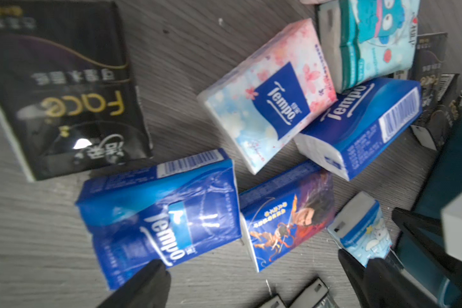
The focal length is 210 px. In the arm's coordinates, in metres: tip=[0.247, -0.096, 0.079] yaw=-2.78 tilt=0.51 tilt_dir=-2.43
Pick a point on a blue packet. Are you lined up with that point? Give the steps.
Blue packet: at (161, 211)
Where the gripper would land: (231, 222)
Gap right in the image ≈ -0.037 m
Gap up in the image ≈ 0.018 m
Image right, in the arm's axes = (cos(yaw), sin(yaw)) = (cos(-2.78), sin(-2.78)) = (-0.935, -0.354)
Image up, in the arm's axes = (-sin(yaw), cos(yaw)) = (0.354, -0.935)
Move = gap right × image right + gap up × image up = -0.037 × (-0.935, -0.354) + 0.018 × (0.354, -0.935) = (0.041, -0.004) m
Goal = tip + move = (0.247, -0.096) + (0.041, -0.004) = (0.288, -0.100) m
Length of the move = √(0.041² + (-0.004)²) = 0.041 m
Lined up (within 0.02 m)? 0.041 ≥ 0.02, so no
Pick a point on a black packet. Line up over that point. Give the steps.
Black packet: at (46, 50)
Where the gripper would land: (231, 222)
Gap right in the image ≈ -0.066 m
Gap up in the image ≈ 0.087 m
Image right, in the arm's axes = (cos(yaw), sin(yaw)) = (cos(-2.78), sin(-2.78)) = (-0.935, -0.354)
Image up, in the arm's axes = (-sin(yaw), cos(yaw)) = (0.354, -0.935)
Move = gap right × image right + gap up × image up = -0.066 × (-0.935, -0.354) + 0.087 × (0.354, -0.935) = (0.093, -0.058) m
Goal = tip + move = (0.247, -0.096) + (0.093, -0.058) = (0.340, -0.154) m
Length of the move = √(0.093² + (-0.058)²) = 0.110 m
Lined up before the move (within 0.02 m)? 0.110 ≥ 0.02, so no
